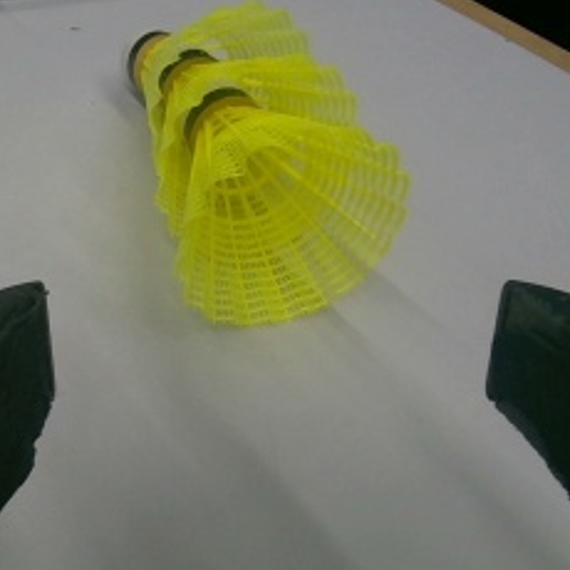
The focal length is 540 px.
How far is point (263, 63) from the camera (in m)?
0.159
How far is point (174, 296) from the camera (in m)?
0.161
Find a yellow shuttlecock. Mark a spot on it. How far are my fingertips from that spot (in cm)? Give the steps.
Where the fingertips would meet: pixel (264, 304), depth ≈ 11.2 cm
Yellow shuttlecock: pixel (254, 187), depth ≈ 17.5 cm
Ahead = object depth - fingertip depth = 17.5 - 11.2 = 6.3 cm
Right of the fingertips ≈ 0.2 cm
Down from the fingertips ≈ -3.4 cm
Straight-line distance = √(ahead² + right² + down²) = √(6.3² + 0.2² + (-3.4)²) = 7.2 cm
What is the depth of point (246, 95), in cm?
15.7
